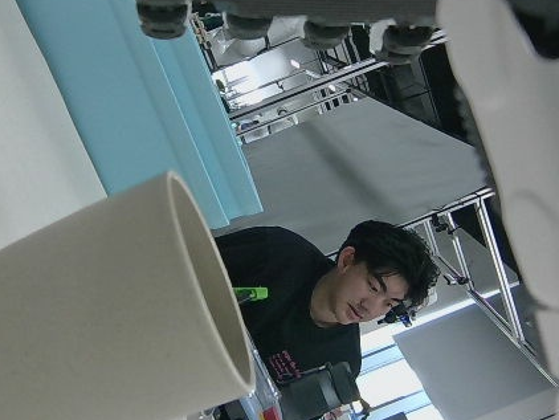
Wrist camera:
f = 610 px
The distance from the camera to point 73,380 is 17.5 centimetres.
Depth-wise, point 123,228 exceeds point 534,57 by 10.9 centimetres.
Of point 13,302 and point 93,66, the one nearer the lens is point 13,302.
